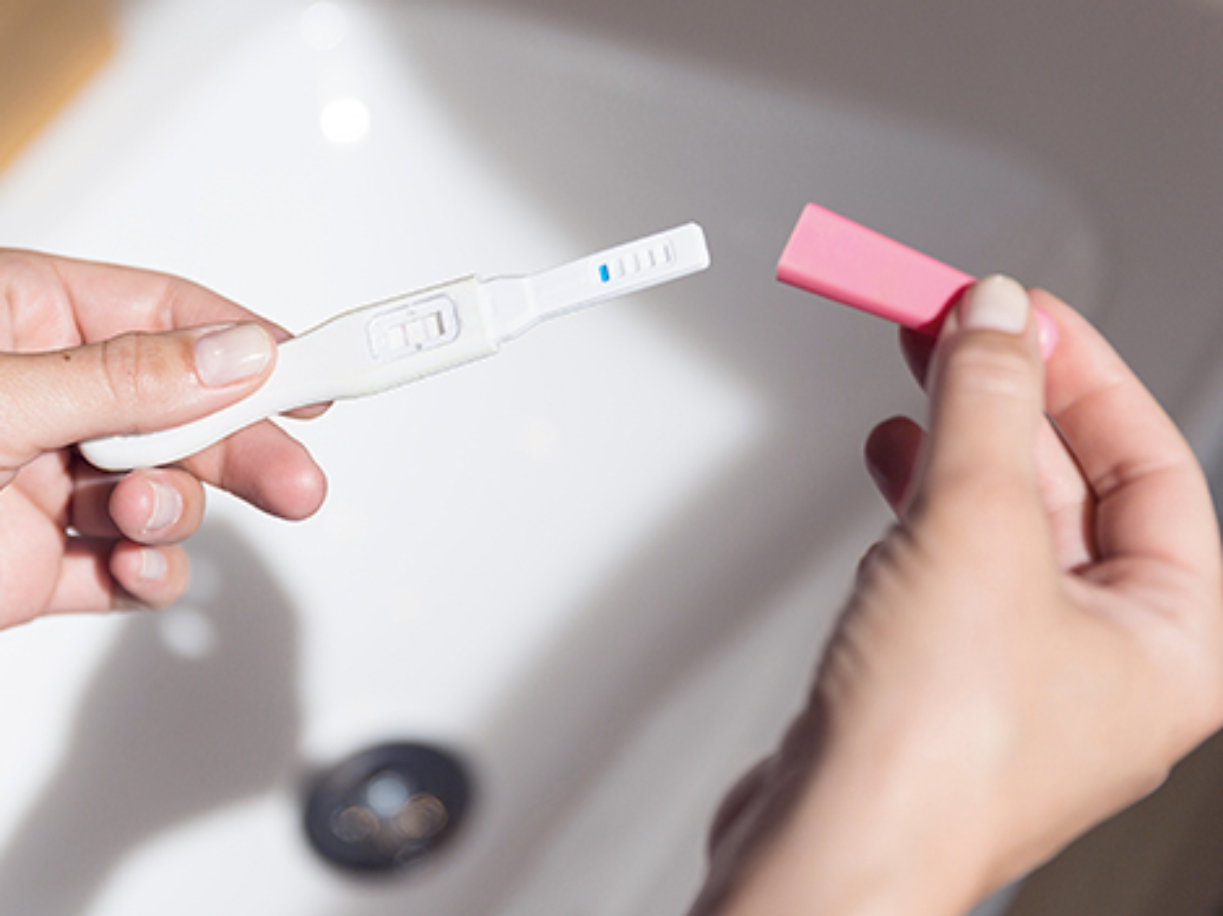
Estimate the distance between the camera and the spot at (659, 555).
720 millimeters

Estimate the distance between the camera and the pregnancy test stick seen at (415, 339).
527 millimeters

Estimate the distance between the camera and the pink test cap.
539 millimeters

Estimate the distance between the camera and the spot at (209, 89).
774 millimeters

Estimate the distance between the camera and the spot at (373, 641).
713 millimeters

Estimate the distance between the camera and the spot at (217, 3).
790 millimeters

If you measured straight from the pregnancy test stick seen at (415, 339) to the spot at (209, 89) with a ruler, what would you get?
273 millimeters

